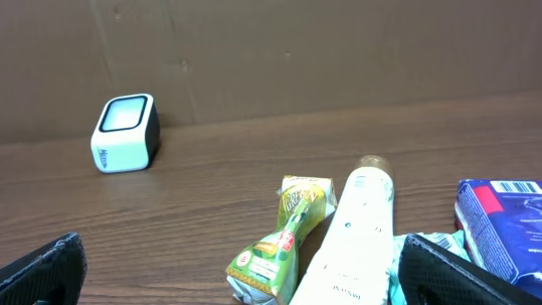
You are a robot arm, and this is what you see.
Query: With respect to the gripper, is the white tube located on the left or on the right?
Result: Right.
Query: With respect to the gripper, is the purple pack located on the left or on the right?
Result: Right.
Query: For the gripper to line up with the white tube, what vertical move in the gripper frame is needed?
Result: 0.143 m down.
